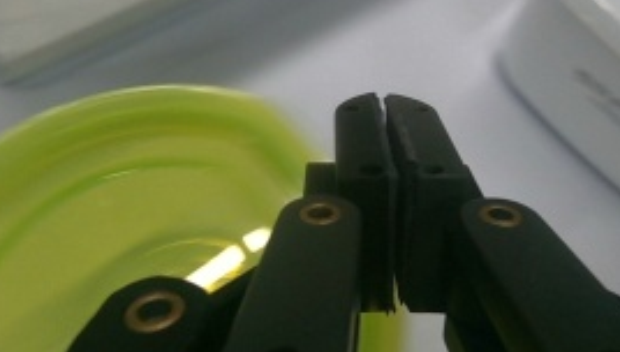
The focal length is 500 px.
Q: Can you tell if the lime-green bowl located at (31,255) is more than 3 in away from the camera?
a. Yes b. No
A: a
Q: Checking: how far is pixel (535,163) from pixel (105,123)?
a. 3.2 in b. 6.2 in
A: b
Q: Say the depth of pixel (387,174).
a. 1.5 in b. 0.7 in c. 7.1 in d. 3.3 in
A: d
Q: What distance separates pixel (611,98) from the camera?
a. 6.5 in b. 13.0 in c. 26.2 in
A: a
Q: Tell me the distance from the viewpoint to pixel (167,172).
a. 10.7 in b. 2.7 in c. 4.2 in d. 6.7 in
A: d
Q: From this vantage point, how far off is pixel (535,163)?
a. 3.6 in b. 7.5 in c. 15.7 in
A: b
Q: Seen from the camera, which is farther off, pixel (318,114) or pixel (105,123)?
a. pixel (318,114) b. pixel (105,123)
A: a
Q: Guess how far pixel (290,119) is from the lens.
a. 7.5 in b. 3.7 in
A: a
